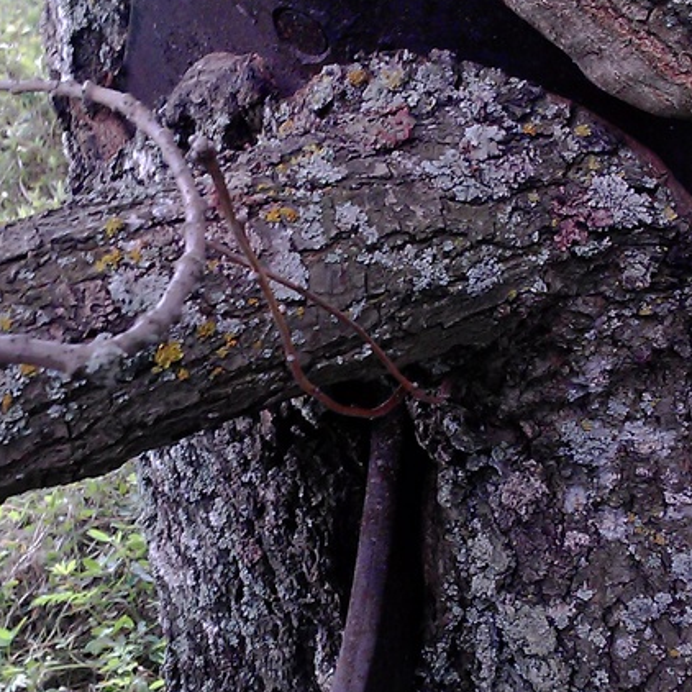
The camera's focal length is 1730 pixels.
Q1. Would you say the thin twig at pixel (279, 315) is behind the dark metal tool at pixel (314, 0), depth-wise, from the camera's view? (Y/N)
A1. N

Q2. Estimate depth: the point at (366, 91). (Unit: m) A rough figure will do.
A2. 0.51

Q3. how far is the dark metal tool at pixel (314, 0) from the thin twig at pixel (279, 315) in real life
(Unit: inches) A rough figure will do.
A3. 5

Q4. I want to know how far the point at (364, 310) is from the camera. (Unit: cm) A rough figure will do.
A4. 48

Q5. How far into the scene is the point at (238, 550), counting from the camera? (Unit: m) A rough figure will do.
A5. 0.59

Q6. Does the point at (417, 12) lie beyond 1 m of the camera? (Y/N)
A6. N

